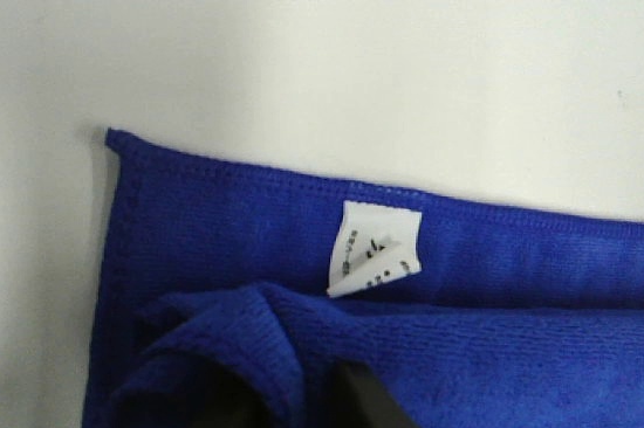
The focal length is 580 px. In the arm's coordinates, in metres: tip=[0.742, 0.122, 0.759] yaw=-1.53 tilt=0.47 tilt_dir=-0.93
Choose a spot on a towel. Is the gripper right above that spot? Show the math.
Towel: at (533, 352)
Going straight down, the gripper lands at: (295, 406)
Gap right in the image ≈ 0.064 m
Gap up in the image ≈ 0.006 m
Image right, in the arm's axes = (cos(yaw), sin(yaw)) = (cos(-1.53), sin(-1.53)) = (0.041, -0.999)
Image up, in the arm's axes = (-sin(yaw), cos(yaw)) = (0.999, 0.041)
Move = gap right · image right + gap up · image up = 0.064 · (0.041, -0.999) + 0.006 · (0.999, 0.041) = (0.009, -0.064) m
Goal = tip + move = (0.742, 0.122) + (0.009, -0.064) = (0.751, 0.058) m
Distance to move = √(0.009² + (-0.064)²) = 0.065 m
Lined up (within 0.02 m)? 0.065 ≥ 0.02, so no
